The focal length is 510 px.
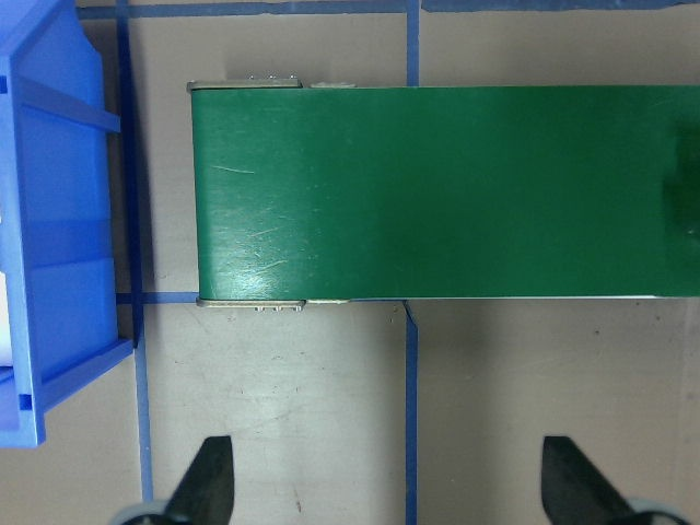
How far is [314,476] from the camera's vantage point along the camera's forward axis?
45.8 cm

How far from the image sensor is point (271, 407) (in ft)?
1.484

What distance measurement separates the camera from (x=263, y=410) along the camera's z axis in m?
0.453

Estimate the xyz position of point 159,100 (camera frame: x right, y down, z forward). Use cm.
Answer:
(-16.2, -13.8, 42.5)

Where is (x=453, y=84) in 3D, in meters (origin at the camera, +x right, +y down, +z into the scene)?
(0.083, -0.149, 0.420)

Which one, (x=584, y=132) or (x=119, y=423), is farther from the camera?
(x=119, y=423)

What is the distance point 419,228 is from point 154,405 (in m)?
0.286

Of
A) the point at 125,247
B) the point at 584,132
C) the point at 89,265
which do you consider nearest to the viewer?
the point at 584,132

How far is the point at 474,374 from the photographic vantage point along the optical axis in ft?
1.465

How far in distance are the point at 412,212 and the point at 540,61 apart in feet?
0.588

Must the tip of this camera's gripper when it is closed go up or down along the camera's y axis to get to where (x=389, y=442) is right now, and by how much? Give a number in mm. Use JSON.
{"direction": "down", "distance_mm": 102}

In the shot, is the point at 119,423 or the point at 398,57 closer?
the point at 398,57

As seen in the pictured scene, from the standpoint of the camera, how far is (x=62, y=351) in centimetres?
35.8

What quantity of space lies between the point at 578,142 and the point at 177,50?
0.324 meters

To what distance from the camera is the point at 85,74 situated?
15.27 inches

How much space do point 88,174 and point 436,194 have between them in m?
0.269

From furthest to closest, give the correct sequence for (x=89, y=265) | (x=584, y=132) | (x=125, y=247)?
(x=125, y=247), (x=89, y=265), (x=584, y=132)

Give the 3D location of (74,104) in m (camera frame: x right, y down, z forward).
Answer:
(-0.197, -0.113, 0.358)

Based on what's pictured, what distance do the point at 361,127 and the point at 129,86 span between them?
0.690 feet

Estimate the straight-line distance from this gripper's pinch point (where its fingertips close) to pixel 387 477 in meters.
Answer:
0.327

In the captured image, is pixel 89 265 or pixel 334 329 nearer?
pixel 89 265

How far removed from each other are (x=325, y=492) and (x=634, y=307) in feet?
1.045

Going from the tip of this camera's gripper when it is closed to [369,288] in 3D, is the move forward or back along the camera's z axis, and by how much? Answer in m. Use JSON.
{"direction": "forward", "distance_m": 0.208}

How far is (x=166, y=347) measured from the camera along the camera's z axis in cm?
44.8

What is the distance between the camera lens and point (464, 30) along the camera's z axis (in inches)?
16.36

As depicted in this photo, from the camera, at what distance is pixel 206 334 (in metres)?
0.446

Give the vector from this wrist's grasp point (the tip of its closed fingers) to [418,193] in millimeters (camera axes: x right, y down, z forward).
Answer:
(34, -109, 203)
